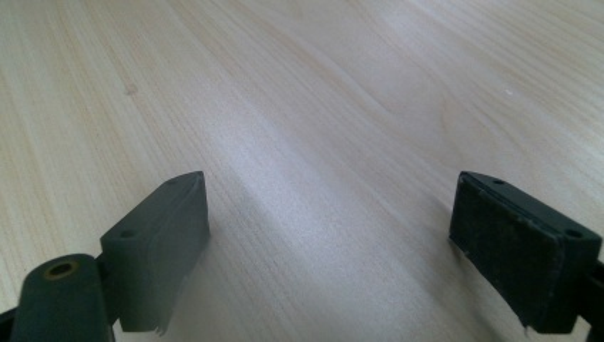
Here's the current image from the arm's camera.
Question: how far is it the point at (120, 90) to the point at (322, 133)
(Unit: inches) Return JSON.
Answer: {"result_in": 3.5}

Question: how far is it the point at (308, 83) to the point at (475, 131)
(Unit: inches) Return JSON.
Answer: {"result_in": 2.8}

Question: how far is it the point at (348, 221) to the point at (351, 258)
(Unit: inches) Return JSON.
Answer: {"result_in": 0.5}

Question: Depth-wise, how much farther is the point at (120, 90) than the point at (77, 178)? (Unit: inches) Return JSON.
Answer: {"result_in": 0.8}

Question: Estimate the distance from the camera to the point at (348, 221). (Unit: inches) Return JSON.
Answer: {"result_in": 4.1}

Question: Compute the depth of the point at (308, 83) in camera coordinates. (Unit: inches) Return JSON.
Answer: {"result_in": 5.3}

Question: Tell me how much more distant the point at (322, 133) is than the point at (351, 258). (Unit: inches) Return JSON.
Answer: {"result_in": 0.9}

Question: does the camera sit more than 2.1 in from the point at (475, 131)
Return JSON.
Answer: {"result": true}

